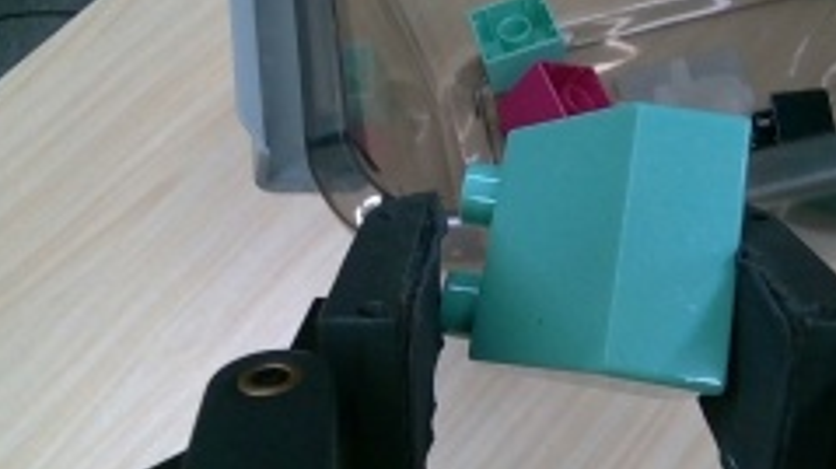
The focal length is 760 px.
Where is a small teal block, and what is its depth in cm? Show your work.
Pixel: (519, 36)
Edges: (481, 54), (555, 22)
Size in the image = √((555 − 481)² + (54 − 22)²) = 81 px
Actual size ≈ 3.2 cm
Depth = focal length × actual size / size in the image = 760 × 3.2 / 81 = 30.0 cm
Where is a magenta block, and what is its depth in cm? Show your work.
Pixel: (557, 89)
Edges: (502, 103), (600, 78)
Size in the image = √((600 − 502)² + (103 − 78)²) = 101 px
Actual size ≈ 4.0 cm
Depth = focal length × actual size / size in the image = 760 × 4.0 / 101 = 30.1 cm
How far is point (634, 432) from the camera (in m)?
0.260
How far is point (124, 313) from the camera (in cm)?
30.3
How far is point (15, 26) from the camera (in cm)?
124.7
